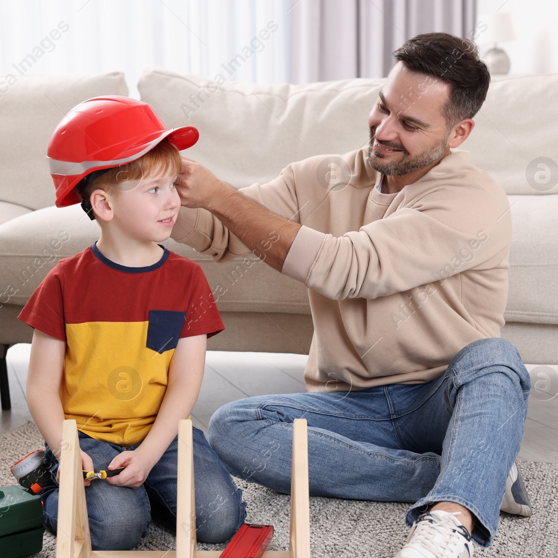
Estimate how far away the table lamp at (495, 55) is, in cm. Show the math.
Edges: (496, 12), (496, 74)
Real size ≈ 27.1 cm
Size in pixels = 74 - 12 = 62 px
Focal length ≈ 1740 px
Depth = focal length * real size / size in pixels = 1740 * 27.1 / 62 = 760.5 cm
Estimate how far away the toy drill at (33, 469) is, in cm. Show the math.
Edges: (26, 454), (45, 489)
Real size ≈ 7.3 cm
Size in pixels = sqrt((45 - 26)^2 + (489 - 454)^2) = 40 px
Depth = focal length * real size / size in pixels = 1740 * 7.3 / 40 = 317.6 cm
